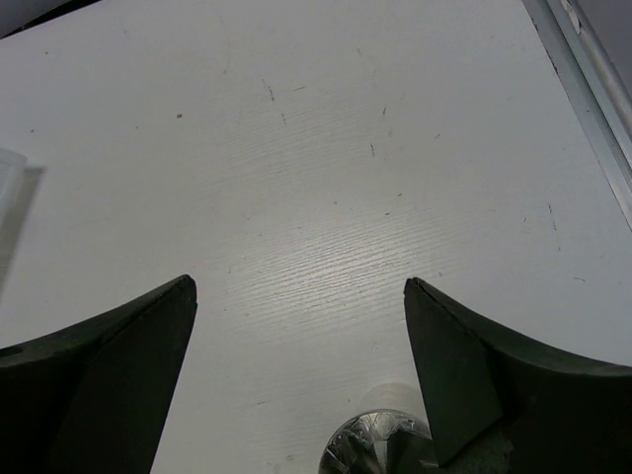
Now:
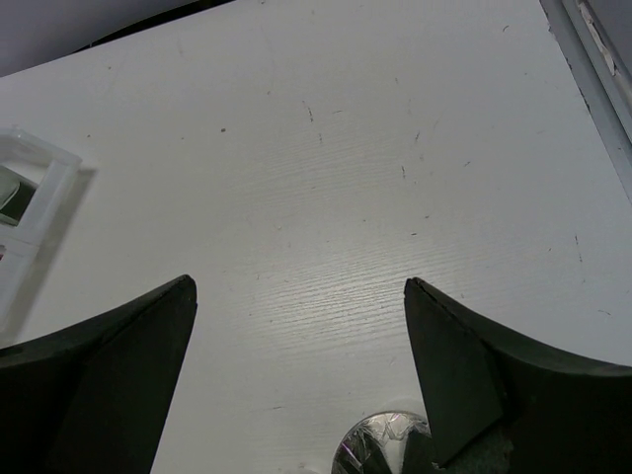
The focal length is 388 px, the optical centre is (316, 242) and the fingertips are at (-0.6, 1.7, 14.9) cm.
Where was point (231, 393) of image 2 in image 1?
[213, 392]
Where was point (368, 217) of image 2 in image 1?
[339, 199]
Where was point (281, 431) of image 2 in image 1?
[268, 425]
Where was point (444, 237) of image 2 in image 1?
[418, 215]
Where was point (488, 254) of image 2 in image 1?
[463, 229]
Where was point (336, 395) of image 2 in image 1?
[320, 385]
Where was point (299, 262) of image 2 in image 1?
[271, 251]
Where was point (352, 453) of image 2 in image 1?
[336, 457]
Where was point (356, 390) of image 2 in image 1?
[340, 378]
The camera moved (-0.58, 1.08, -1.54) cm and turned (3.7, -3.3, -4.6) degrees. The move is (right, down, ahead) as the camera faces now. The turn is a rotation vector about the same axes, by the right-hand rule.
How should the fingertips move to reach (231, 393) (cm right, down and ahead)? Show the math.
Same point in image 1: (213, 392)
Lens distortion: small
With the camera's turn undone = (213, 392) rotated by (-3.7, 3.3, 4.6) degrees = (221, 411)
Disparity in y = 411 - 393 = 18 px
Pixels from centre = 411 - 242 = 169 px
Depth = (focal length * move down - pixels from centre * move ahead) / disparity = (388 * 1.08 - 169 * (-1.54)) / 18 = (419.04 - (-260.26)) / 18 = 679.3 / 18 = 37.7 cm
Right of the camera = (x - centre x) * depth / focal length = (231 - 316) * 37.7 / 388 = -8.3 cm
Down from the camera = (y - centre y) * depth / focal length = (393 - 242) * 37.7 / 388 = 14.7 cm
From the fingertips = (right, down, depth) - fingertips = (-8.3, 14.7, 37.7) - (-0.6, 1.7, 14.9) = (-7.7, 13.0, 22.8) cm
Between the fingers? no
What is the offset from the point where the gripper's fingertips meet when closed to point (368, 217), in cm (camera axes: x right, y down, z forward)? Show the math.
Same point in image 1: (339, 199)
Lens distortion: small
With the camera's turn undone = (339, 199) rotated by (-3.7, 3.3, 4.6) degrees = (364, 227)
Disparity in y = 227 - 217 = 10 px
Pixels from centre = 227 - 242 = -15 px
Depth = (focal length * move down - pixels from centre * move ahead) / disparity = (388 * 1.08 - (-15) * (-1.54)) / 10 = (419.04 - 23.1) / 10 = 395.94 / 10 = 39.6 cm
Right of the camera = (x - centre x) * depth / focal length = (368 - 316) * 39.6 / 388 = 5.3 cm
Down from the camera = (y - centre y) * depth / focal length = (217 - 242) * 39.6 / 388 = -2.6 cm
From the fingertips = (right, down, depth) - fingertips = (5.3, -2.6, 39.6) - (-0.6, 1.7, 14.9) = (5.9, -4.3, 24.7) cm
Between the fingers? no
